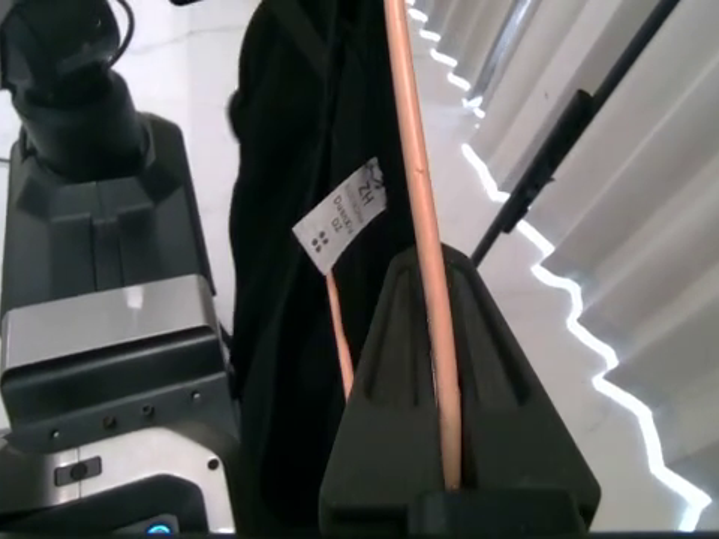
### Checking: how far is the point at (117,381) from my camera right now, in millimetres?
About 363mm

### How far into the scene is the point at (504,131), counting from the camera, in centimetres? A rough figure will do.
About 179cm

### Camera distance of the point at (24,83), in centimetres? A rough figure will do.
About 36cm

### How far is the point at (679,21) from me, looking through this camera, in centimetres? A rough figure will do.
About 109cm

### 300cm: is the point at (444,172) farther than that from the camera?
No

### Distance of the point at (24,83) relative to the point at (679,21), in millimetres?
About 1324mm

